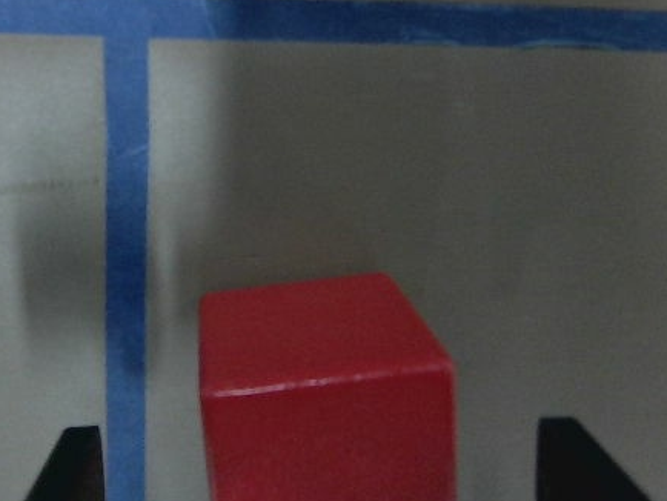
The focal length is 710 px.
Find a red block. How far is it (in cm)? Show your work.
Position in the image: (328, 380)
Edges: (203, 411), (454, 411)
Span in pixels = 454 − 203 = 251 px
Physical span ≈ 5.0 cm
Distance = focal length × physical span / span in pixels = 710 × 5.0 / 251 = 14.1 cm
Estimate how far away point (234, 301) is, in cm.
17.7
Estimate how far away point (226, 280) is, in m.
0.19
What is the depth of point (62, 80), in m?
0.17
